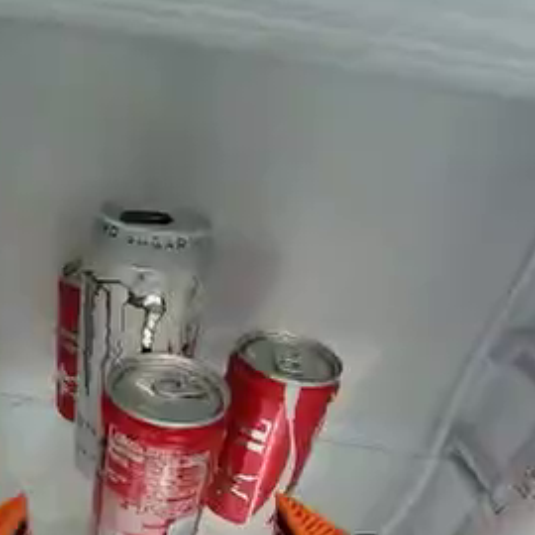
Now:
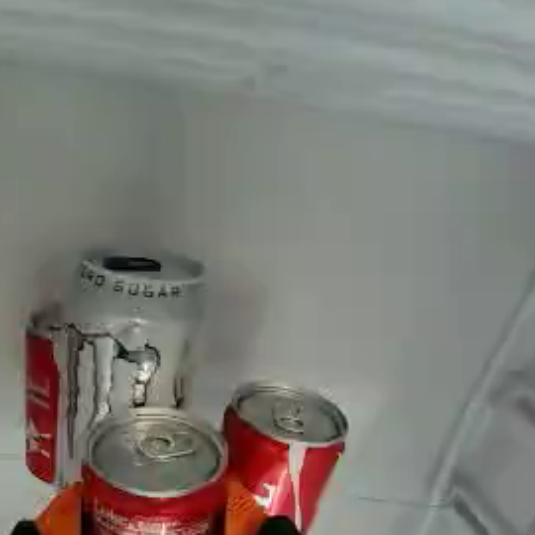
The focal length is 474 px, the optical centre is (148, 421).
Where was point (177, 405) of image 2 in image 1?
[184, 350]
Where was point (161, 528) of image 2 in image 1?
[166, 454]
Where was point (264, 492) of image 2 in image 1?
[262, 427]
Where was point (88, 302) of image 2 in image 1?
[104, 251]
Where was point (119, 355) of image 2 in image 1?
[129, 301]
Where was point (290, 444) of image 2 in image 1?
[286, 384]
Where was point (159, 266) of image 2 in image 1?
[170, 220]
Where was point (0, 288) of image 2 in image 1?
[28, 241]
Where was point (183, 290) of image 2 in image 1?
[189, 242]
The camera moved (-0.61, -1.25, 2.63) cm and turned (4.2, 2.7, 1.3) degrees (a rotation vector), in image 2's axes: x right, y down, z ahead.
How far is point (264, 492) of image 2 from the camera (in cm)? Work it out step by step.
Match in image 1: (262, 427)
Lens distortion: small
With the camera's turn undone = (262, 427) rotated by (-4.2, -2.7, -1.3) degrees = (239, 459)
Shift in y = 459 − 492 = -33 px
Pixels from centre = 459 − 421 = 38 px
Depth = (focal length × move down − pixels from centre × move ahead) / shift = (474 × (-1.25) − 38 × 2.63) / (-33) = (-592.5 − 99.94) / (-33) = -692.44 / (-33) = 21.0 cm
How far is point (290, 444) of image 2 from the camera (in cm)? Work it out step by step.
Match in image 1: (286, 384)
Lens distortion: small
With the camera's turn undone = (286, 384) rotated by (-4.2, -2.7, -1.3) degrees = (261, 416)
Shift in x = 261 − 290 = -29 px
Pixels from centre = 261 − 148 = 113 px
Depth = (focal length × move right − pixels from centre × move ahead) / shift = (474 × (-0.61) − 113 × 2.63) / (-29) = (-289.14 − 297.19) / (-29) = -586.33 / (-29) = 20.2 cm
